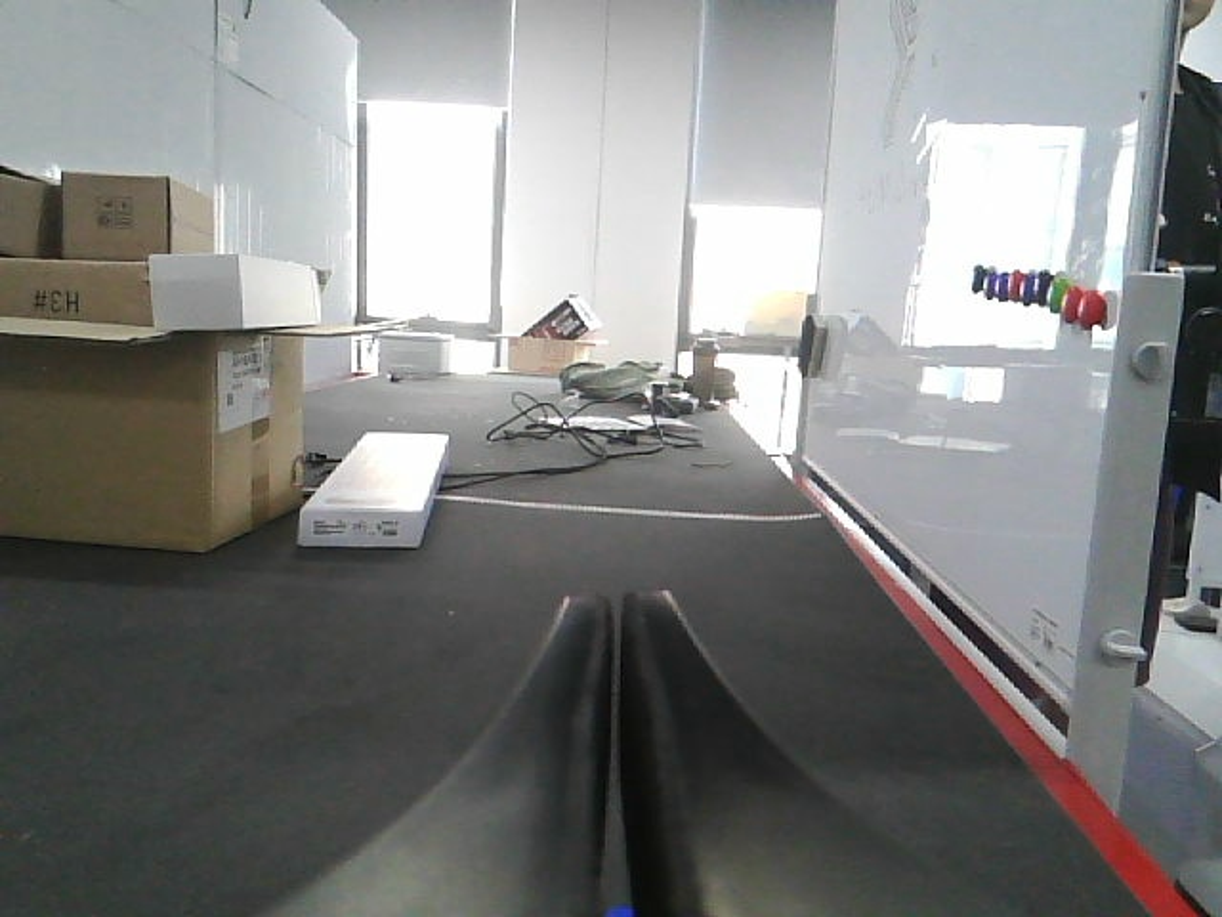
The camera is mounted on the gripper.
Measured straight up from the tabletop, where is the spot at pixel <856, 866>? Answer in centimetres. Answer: 26.8 centimetres.
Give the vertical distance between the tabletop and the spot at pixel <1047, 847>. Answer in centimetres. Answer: 0.0 centimetres.
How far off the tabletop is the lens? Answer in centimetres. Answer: 30.8 centimetres.
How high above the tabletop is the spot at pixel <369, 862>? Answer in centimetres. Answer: 26.6 centimetres.
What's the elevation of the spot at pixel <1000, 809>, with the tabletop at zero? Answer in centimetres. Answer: 0.0 centimetres.
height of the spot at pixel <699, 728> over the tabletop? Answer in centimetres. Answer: 26.8 centimetres.
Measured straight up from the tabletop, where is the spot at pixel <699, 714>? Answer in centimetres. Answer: 26.8 centimetres.
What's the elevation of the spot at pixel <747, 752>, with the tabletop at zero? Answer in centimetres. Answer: 26.8 centimetres.
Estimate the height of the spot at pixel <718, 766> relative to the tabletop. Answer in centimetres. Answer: 26.8 centimetres.
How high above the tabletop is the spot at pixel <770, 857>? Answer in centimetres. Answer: 26.8 centimetres.
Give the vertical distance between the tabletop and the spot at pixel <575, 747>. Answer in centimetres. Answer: 26.7 centimetres.
